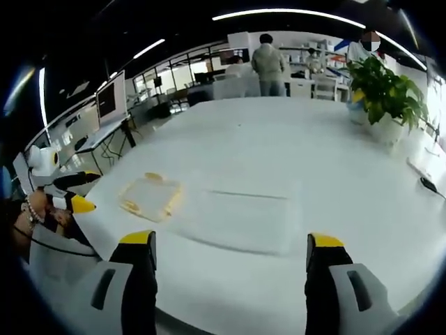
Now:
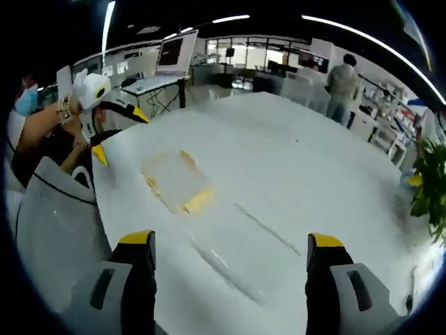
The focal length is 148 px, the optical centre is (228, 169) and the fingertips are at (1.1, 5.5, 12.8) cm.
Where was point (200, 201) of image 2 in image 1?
[177, 201]
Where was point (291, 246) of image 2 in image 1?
[280, 197]
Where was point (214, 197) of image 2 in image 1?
[188, 193]
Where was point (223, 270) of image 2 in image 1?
[225, 245]
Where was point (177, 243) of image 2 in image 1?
[173, 242]
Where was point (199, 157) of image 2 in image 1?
[163, 172]
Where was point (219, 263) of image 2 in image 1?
[220, 241]
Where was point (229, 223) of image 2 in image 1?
[210, 206]
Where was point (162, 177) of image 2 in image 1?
[138, 198]
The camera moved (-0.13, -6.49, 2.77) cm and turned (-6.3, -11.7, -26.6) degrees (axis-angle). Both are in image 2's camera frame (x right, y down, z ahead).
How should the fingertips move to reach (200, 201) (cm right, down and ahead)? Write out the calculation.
Match in image 1: (177, 201)
Lens distortion: small
With the camera's turn undone = (177, 201) rotated by (6.3, 11.7, 26.6) degrees = (204, 166)
Parallax in y = 166 − 201 = -35 px
Pixels from centre = 166 − 169 = -3 px
Depth = (focal length × move down − pixels from centre × move ahead) ÷ parallax = (148 × (-6.49) − (-3) × 2.77) ÷ (-35) = (-960.52 − (-8.31)) ÷ (-35) = -952.21 ÷ (-35) = 27.2 cm
Right of the camera ≈ -5.3 cm
Down from the camera ≈ 6.0 cm
Offset = (right, down, depth) − fingertips = (-5.3, 6.0, 27.2) − (1.1, 5.5, 12.8) = (-6.4, 0.5, 14.4) cm
Between the fingers? no
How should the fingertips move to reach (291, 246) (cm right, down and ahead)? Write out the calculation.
Match in image 1: (280, 197)
Lens distortion: too large to triangulate
Depth ≈ 21.4 cm
Right of the camera ≈ 10.9 cm
Down from the camera ≈ 13.3 cm
Offset = (right, down, depth) − fingertips = (10.9, 13.3, 21.4) − (1.1, 5.5, 12.8) = (9.8, 7.8, 8.6) cm
Between the fingers? no
